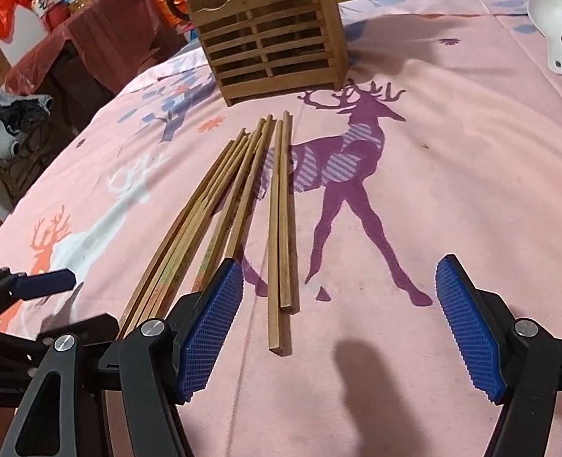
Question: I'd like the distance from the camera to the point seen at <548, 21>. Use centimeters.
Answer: 23.7 cm

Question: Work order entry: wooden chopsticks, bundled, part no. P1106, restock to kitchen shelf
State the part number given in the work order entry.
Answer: The part number is P1106.

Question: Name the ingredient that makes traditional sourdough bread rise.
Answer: A sourdough starter

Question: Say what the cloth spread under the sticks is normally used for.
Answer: Covering a table

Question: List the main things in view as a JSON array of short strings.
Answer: ["pink deer-print cloth", "thin wooden sticks", "slatted wooden holder", "black gripper with blue pads", "white object at the right edge", "reddish cloth in the background"]

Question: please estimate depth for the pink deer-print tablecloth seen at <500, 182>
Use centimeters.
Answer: 15.9 cm

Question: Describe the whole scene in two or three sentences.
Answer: A bundle of thin wooden sticks lies on a pink cloth printed with deer in purple and other colours. Behind the sticks stands a slatted wooden holder, and a black gripper with blue ridged pads reaches in from the near edge. Some cluttered items can be seen in the background at the upper left.

